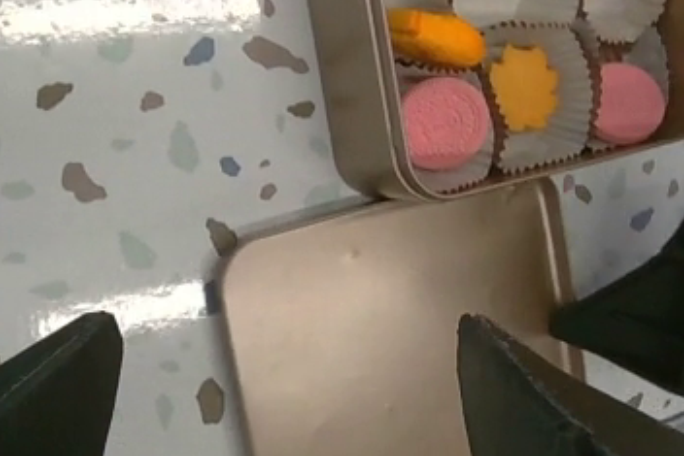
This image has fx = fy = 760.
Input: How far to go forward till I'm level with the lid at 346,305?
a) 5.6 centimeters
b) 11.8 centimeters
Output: b
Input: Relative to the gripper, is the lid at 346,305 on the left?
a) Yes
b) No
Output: b
